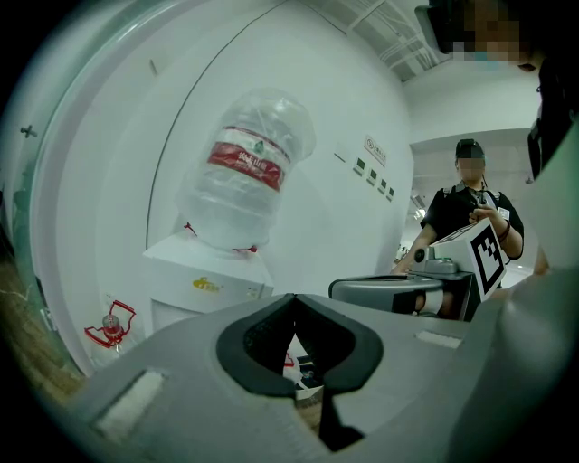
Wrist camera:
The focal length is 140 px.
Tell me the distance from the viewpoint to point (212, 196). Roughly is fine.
around 26 cm
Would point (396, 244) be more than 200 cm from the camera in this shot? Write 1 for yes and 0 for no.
0
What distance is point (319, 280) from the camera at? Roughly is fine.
around 71 cm
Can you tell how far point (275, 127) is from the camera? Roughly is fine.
around 27 cm
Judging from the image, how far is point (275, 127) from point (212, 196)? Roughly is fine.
around 21 cm
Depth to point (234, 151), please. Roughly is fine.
around 25 cm
